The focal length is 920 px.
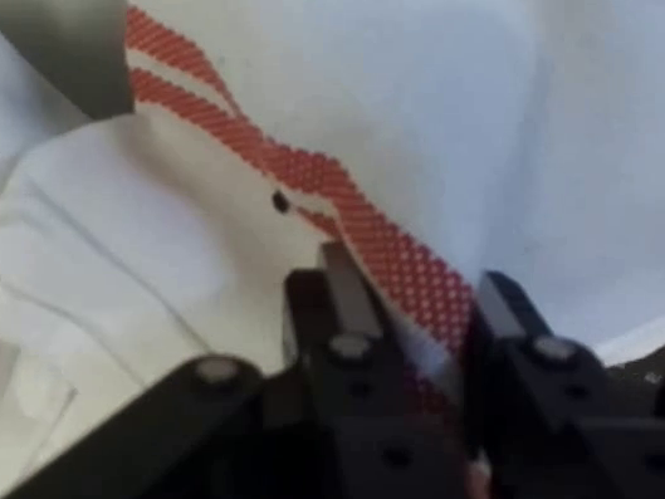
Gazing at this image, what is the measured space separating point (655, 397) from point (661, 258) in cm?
4.1

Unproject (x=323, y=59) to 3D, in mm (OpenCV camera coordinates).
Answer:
(-2, -30, 146)

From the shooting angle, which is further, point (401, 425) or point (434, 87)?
point (434, 87)

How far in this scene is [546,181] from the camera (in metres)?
0.158

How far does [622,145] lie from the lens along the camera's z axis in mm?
157

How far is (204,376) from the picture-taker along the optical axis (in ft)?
0.395

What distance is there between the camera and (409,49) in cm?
14.7

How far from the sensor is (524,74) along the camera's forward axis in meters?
0.154

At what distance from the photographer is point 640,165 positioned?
0.158 metres

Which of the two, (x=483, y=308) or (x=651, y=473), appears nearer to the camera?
(x=651, y=473)

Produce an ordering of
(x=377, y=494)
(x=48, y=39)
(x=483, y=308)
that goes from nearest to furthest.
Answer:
(x=377, y=494)
(x=483, y=308)
(x=48, y=39)

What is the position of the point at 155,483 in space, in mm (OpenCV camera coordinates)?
(-19, 25, 100)

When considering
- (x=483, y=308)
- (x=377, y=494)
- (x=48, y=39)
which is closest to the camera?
(x=377, y=494)

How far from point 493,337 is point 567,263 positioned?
30mm

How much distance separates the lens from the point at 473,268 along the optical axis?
0.148 metres

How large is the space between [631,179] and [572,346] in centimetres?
3.7

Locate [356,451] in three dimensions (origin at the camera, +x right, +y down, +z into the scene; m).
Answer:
(0.002, 0.022, 0.102)

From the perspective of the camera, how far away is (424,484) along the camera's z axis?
0.097 m

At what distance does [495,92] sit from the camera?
0.496 feet

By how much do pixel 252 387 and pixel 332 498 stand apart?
0.018 m

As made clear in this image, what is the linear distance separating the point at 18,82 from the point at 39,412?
0.489 feet

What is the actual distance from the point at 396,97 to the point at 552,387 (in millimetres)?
50
